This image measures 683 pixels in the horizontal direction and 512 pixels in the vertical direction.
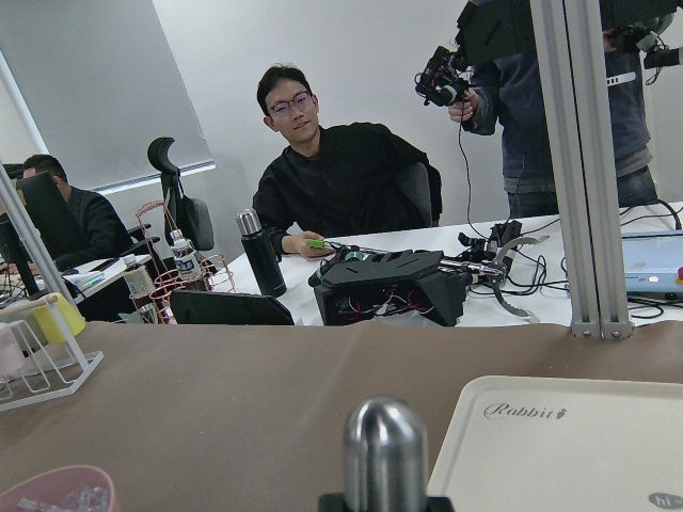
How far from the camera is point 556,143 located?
21.83 inches

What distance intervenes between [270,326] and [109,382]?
0.32 metres

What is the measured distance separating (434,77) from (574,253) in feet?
2.65

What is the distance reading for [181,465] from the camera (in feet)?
2.10

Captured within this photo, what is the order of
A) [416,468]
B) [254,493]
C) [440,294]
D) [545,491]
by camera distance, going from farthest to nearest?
[440,294] → [254,493] → [545,491] → [416,468]

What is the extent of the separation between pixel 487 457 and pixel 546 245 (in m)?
0.77

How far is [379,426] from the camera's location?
121mm

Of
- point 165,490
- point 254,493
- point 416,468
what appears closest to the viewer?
point 416,468

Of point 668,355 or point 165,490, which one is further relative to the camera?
point 165,490

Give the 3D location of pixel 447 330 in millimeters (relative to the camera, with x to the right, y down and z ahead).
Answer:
(161, 116, 758)

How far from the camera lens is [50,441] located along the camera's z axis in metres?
0.79

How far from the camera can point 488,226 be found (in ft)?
4.31

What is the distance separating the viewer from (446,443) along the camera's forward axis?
0.54 m

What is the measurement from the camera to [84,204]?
2.36 meters

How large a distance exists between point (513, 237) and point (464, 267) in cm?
12.7

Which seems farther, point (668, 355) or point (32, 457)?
point (32, 457)

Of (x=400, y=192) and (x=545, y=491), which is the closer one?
(x=545, y=491)

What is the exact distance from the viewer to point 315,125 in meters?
1.66

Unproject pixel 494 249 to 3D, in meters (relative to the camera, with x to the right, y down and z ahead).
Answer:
(0.332, -0.012, 1.080)

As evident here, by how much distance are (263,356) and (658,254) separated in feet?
2.51

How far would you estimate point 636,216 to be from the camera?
1176mm

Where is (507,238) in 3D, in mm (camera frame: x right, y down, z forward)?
(351, -34, 1051)

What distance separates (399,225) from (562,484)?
1.42 m
